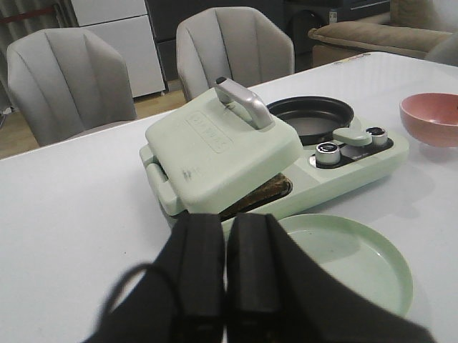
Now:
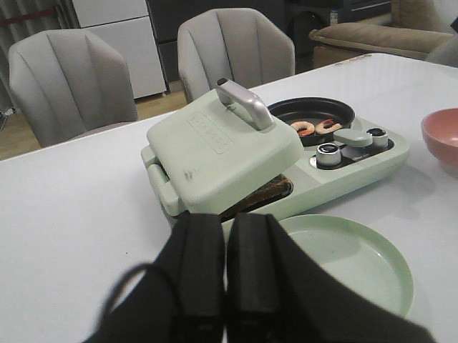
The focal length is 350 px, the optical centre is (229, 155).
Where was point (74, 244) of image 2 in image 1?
[73, 243]
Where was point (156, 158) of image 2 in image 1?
[154, 157]
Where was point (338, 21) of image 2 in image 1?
[337, 20]
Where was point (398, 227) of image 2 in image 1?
[397, 226]
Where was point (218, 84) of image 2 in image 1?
[217, 83]
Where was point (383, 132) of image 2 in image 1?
[383, 131]
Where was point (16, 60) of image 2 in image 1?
[14, 59]
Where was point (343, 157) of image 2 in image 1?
[342, 156]
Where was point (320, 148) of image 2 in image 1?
[320, 147]
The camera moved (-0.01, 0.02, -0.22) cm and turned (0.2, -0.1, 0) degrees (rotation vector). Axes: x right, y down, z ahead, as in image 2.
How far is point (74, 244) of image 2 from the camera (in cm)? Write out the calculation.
Match in image 1: (73, 243)
Lens distortion: small
With the camera's turn undone = (73, 243) rotated by (-0.2, 0.1, 0) degrees = (74, 244)
Disparity in x = 74 − 74 = 0 px, too small to triangulate
Estimated depth ≈ 51.4 cm
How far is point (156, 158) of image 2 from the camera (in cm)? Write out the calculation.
Match in image 1: (154, 157)
Lens distortion: small
With the camera's turn undone = (154, 157) rotated by (-0.2, 0.1, 0) degrees = (155, 158)
Disparity in x = 155 − 156 = -1 px, too small to triangulate
Estimated depth ≈ 53.2 cm
